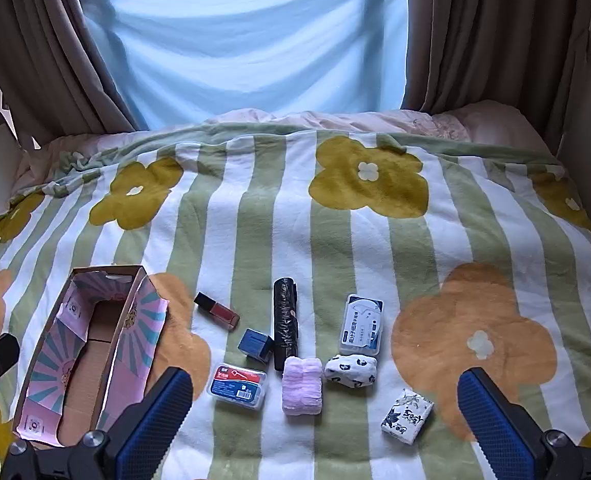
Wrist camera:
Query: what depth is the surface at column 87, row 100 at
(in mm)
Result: about 810 millimeters
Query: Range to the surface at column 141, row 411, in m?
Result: about 0.083 meters
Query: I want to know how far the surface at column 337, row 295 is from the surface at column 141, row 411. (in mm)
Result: about 382 millimeters
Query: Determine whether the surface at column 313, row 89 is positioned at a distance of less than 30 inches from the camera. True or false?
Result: false
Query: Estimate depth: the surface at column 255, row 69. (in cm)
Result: about 87.7 centimeters
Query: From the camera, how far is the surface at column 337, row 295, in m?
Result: about 0.447 meters
